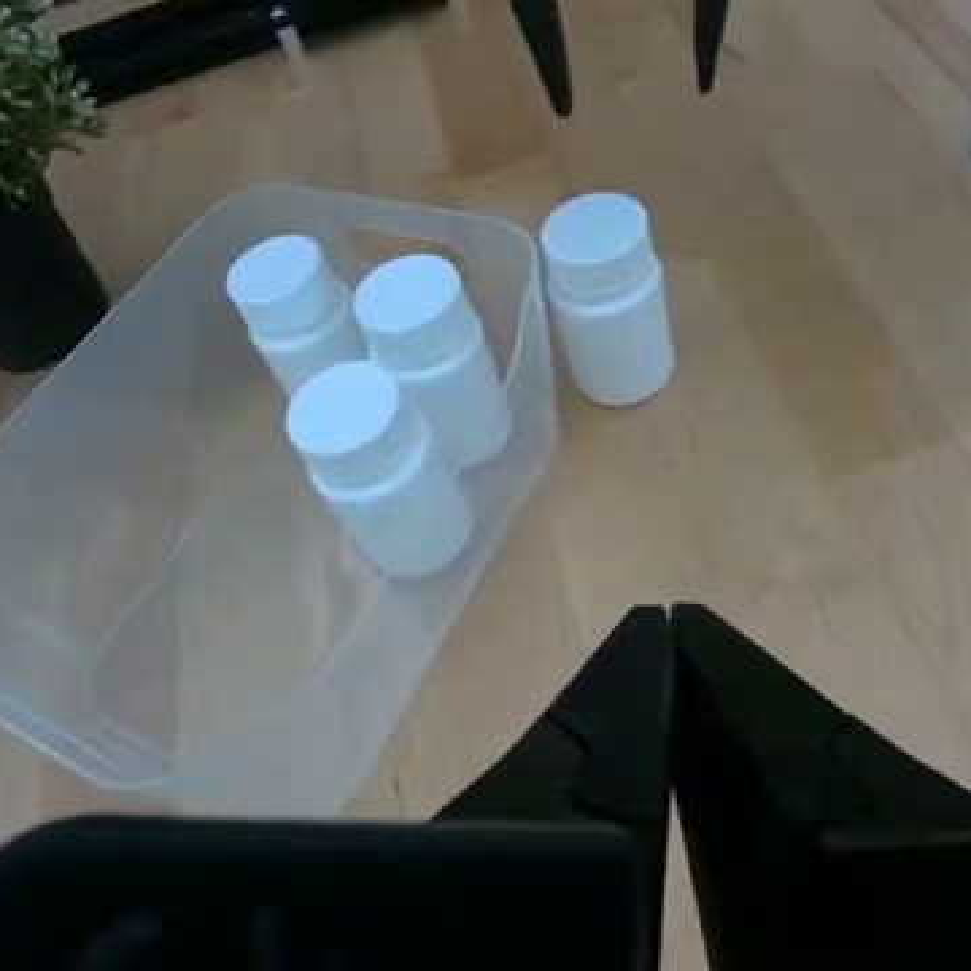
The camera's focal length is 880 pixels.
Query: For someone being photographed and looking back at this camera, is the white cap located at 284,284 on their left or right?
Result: right
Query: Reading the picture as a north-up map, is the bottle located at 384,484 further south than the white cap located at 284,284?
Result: yes
